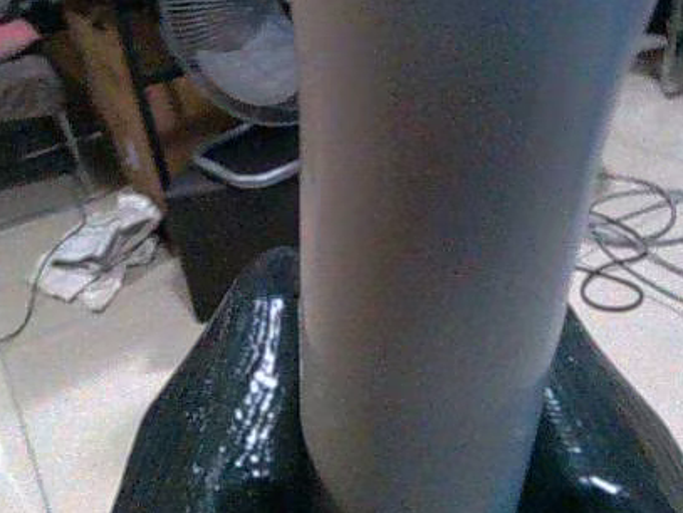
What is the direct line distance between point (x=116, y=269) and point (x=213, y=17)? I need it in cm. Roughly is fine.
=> 64 cm
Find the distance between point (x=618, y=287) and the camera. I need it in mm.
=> 1272 mm
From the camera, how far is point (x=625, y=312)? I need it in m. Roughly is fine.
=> 1.22 m
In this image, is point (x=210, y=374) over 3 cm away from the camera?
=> Yes
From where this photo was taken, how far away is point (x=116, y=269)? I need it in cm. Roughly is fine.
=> 145 cm
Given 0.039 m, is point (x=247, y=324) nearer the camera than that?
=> No
